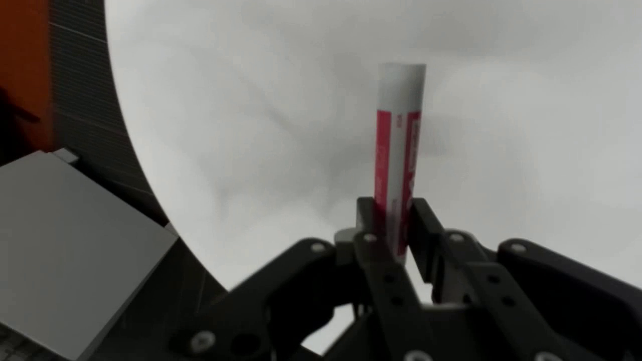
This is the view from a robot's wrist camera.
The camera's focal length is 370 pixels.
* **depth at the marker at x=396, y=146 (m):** 0.145
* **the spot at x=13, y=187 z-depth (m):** 0.895
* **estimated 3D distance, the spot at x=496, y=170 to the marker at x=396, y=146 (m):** 0.178
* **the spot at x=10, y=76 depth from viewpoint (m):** 1.082
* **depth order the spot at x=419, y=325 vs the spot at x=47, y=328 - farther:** spot at x=47, y=328
